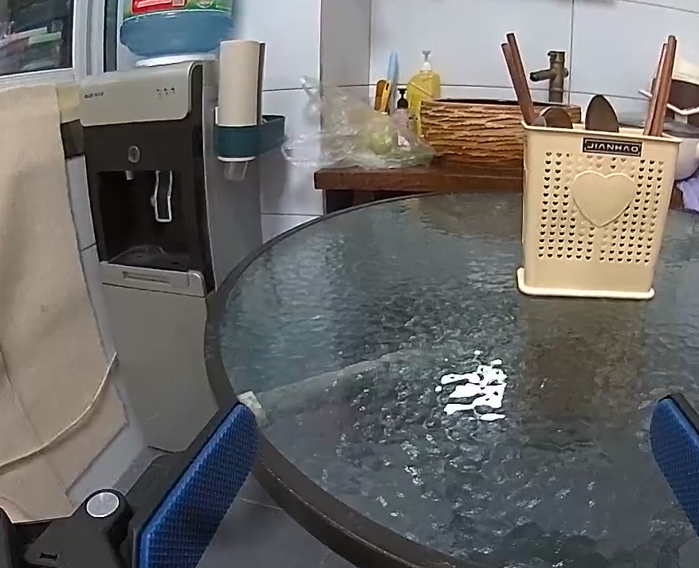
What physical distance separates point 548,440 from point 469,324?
15.2 centimetres

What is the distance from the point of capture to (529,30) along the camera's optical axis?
1186 millimetres

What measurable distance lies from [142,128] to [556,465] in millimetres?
929

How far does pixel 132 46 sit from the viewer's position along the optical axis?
90.3 cm

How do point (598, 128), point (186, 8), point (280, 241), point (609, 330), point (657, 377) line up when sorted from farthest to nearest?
1. point (186, 8)
2. point (280, 241)
3. point (598, 128)
4. point (609, 330)
5. point (657, 377)

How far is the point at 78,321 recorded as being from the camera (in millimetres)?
1012

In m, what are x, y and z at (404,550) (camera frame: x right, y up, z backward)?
(0.019, -0.120, -0.197)

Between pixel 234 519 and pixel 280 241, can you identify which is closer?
pixel 280 241

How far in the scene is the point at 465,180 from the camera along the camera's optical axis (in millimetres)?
957

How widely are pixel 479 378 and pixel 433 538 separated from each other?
0.142 metres

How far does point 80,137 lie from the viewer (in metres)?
0.941

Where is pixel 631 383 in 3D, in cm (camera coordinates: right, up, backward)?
(19.2, -7.3, -29.4)

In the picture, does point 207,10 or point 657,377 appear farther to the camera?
point 207,10

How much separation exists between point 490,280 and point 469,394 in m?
0.194

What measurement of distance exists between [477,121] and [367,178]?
0.861 feet

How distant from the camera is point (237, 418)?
0.353ft

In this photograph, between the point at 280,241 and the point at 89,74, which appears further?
the point at 89,74

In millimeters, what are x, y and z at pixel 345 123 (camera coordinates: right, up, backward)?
(-17, 352, -1044)

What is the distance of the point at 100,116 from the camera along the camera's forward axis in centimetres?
89.5

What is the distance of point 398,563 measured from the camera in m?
0.193

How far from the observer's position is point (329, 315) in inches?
16.81

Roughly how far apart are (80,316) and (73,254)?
14.0cm

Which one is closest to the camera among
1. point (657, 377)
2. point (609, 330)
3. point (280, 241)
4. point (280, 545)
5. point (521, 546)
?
point (521, 546)
